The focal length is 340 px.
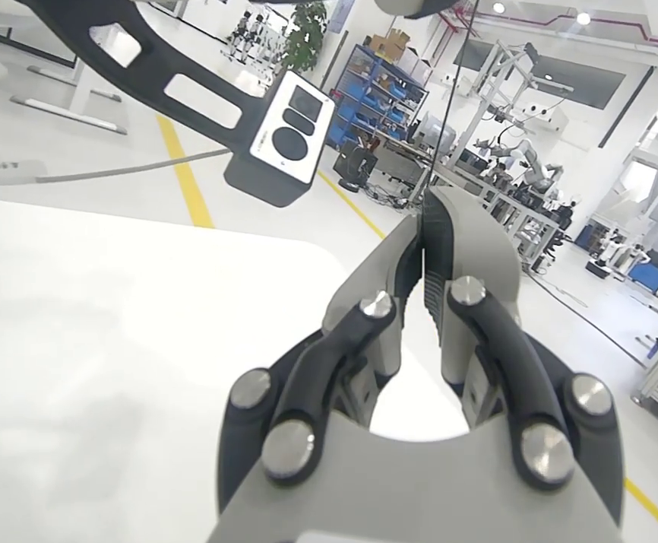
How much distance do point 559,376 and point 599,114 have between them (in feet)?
25.07

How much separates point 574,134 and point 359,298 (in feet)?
24.67

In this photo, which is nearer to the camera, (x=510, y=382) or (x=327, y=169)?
(x=510, y=382)

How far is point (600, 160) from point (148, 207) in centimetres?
701.4

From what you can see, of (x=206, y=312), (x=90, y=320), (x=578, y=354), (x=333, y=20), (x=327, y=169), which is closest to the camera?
(x=90, y=320)

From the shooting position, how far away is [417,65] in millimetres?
4360

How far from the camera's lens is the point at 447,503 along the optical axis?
5.7 cm

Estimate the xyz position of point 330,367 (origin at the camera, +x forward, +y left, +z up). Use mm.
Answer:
(80, -2, -20)

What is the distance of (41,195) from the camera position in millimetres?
1693

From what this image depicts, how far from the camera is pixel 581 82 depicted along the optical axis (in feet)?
16.49

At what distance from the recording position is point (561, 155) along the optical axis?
5.49 meters

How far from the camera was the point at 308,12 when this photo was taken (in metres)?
4.62

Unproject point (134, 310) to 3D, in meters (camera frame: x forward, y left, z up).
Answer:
(0.420, 0.184, -0.031)

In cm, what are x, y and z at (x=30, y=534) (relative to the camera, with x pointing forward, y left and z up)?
(26.6, 15.5, -13.9)

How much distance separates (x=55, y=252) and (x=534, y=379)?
49.4 cm

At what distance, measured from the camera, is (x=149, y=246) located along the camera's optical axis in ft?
1.68

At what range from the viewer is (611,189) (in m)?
5.28

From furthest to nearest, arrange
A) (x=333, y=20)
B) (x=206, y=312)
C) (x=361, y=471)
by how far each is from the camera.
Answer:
(x=333, y=20) > (x=206, y=312) > (x=361, y=471)

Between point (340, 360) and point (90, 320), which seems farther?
point (90, 320)

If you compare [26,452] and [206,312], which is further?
[206,312]

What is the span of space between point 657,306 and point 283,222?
6.88 m

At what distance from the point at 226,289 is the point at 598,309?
5.12 meters

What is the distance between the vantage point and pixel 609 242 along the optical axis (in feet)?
18.05
